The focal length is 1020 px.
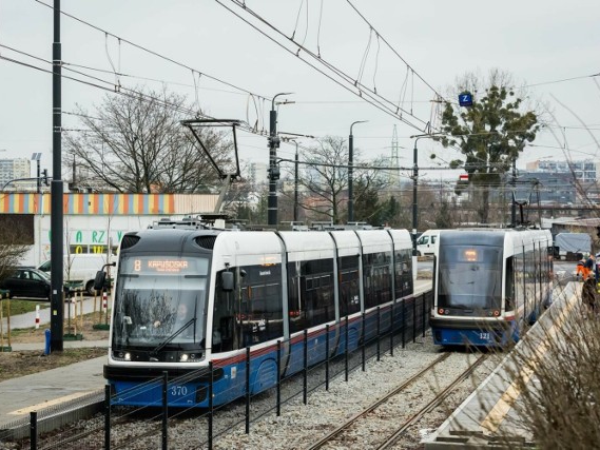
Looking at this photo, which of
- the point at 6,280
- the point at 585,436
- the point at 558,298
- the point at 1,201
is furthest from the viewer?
the point at 1,201

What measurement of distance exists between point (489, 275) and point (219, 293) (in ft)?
31.6

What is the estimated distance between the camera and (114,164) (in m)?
52.7

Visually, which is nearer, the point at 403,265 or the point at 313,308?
the point at 313,308

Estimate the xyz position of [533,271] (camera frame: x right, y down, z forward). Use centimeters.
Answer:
(630, 125, 2758)

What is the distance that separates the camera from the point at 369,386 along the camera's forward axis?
63.7 ft

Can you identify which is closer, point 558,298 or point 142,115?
point 558,298

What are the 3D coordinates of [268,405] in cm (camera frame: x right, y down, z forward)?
(-52, 297, 1680)

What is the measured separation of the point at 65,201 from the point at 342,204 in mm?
32488

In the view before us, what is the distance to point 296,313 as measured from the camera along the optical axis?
18.4 metres

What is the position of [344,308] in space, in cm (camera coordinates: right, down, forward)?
(95, 178, 2186)

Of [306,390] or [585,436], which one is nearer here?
[585,436]

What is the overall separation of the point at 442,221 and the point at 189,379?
49.0 metres

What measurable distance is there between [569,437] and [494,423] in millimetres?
521

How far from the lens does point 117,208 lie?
46871 millimetres

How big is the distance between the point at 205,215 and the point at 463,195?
5775 cm

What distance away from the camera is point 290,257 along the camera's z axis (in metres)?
18.3

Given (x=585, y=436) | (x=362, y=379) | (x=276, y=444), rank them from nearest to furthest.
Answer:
(x=585, y=436) < (x=276, y=444) < (x=362, y=379)

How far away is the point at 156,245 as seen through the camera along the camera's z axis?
15413 mm

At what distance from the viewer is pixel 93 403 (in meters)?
15.1

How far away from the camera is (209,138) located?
51.8 metres

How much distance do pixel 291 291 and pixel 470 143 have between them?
44746 mm

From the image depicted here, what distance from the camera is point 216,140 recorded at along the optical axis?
52.4 metres
